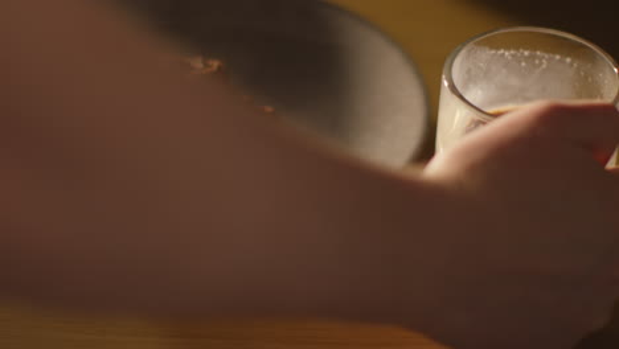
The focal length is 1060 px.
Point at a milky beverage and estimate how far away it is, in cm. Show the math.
Pixel: (511, 86)
Edges: (441, 103), (593, 68)
Size in pixels = √((593 - 441)² + (103 - 68)²) = 156 px
Actual size ≈ 7.2 cm
Distance = focal length · actual size / size in pixels = 1060 · 7.2 / 156 = 48.9 cm
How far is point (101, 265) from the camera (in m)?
0.313
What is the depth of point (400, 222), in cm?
34.2
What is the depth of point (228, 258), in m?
0.321
